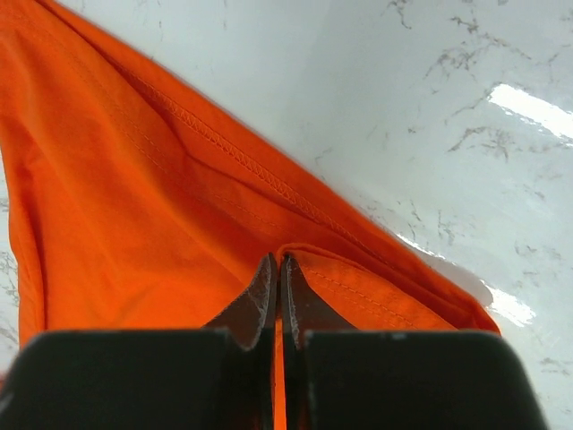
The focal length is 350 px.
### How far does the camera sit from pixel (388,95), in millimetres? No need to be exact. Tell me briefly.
It's roughly 136 mm from the lens.

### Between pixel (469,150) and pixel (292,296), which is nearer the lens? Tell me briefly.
Closer: pixel (292,296)

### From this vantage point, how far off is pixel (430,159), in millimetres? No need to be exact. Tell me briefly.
It's roughly 140 mm from the lens.

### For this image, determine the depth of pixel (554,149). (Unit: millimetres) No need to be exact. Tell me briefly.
Roughly 123 mm.

